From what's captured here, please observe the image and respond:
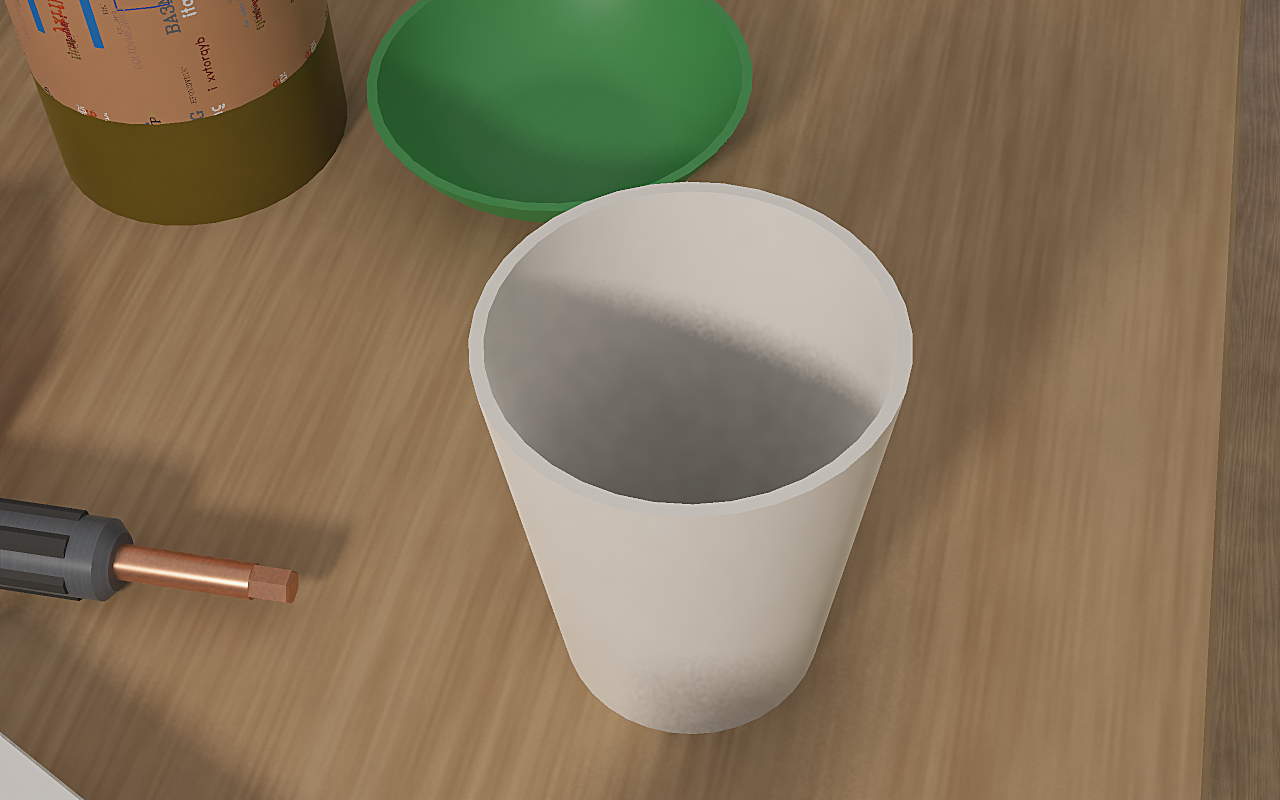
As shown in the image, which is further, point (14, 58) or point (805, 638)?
point (14, 58)

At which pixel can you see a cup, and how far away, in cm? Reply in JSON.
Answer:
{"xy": [691, 406], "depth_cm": 43.8}

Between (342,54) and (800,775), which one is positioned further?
(342,54)

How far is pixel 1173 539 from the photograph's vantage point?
461 mm

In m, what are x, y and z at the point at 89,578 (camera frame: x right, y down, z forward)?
(-0.133, 0.043, 0.443)

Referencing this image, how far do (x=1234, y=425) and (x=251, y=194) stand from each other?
4.224ft

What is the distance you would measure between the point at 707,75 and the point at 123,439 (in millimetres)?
202

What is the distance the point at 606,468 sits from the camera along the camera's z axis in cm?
44.2

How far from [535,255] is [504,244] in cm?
14.8

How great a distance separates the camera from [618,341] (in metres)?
0.419

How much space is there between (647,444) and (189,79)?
0.169m

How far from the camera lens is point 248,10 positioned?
0.495 meters

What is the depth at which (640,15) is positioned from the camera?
1.871ft

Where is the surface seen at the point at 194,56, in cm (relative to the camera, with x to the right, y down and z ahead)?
(-12.0, -9.3, 49.5)

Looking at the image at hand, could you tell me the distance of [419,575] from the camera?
18.12 inches

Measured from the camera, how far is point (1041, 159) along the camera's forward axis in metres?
0.550

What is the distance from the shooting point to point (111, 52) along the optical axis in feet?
1.609

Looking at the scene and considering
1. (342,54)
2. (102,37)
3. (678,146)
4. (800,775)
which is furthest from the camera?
(342,54)
